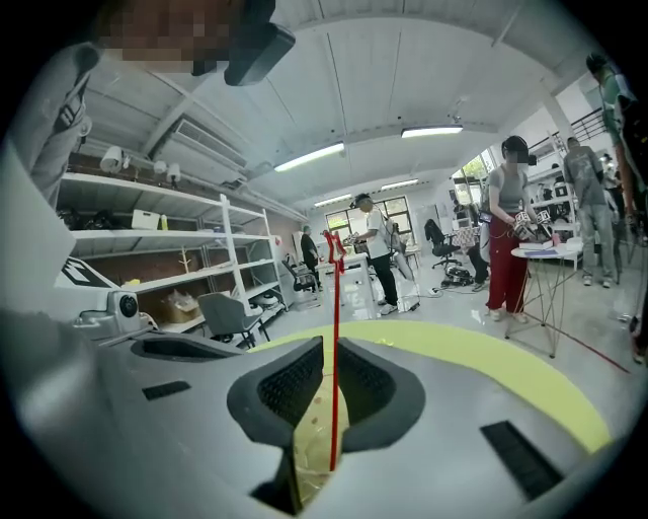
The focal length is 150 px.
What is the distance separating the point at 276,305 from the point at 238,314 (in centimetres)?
145.9

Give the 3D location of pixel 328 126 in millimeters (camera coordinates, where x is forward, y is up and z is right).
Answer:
(1900, 2034, 29)

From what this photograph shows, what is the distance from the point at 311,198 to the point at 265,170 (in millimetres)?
1723

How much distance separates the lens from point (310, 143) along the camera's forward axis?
2226 millimetres

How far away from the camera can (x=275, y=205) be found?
368.9cm

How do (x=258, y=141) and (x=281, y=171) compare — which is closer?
(x=258, y=141)

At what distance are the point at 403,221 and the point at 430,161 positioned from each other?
6.470 feet

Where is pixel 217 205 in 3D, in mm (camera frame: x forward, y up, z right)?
(1638, 689, -1384)

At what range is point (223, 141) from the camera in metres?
1.601

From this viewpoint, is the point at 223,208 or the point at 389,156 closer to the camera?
the point at 223,208

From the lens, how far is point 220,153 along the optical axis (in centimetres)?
159.2

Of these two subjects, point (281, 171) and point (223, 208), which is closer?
point (223, 208)

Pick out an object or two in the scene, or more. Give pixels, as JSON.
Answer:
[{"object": "star stick", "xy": [336, 324]}]

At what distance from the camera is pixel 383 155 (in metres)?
2.861

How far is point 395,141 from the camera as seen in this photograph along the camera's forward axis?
94.48 inches

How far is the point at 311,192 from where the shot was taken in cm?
397.4

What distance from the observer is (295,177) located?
3.096 m

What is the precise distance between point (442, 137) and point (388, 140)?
1.277 meters
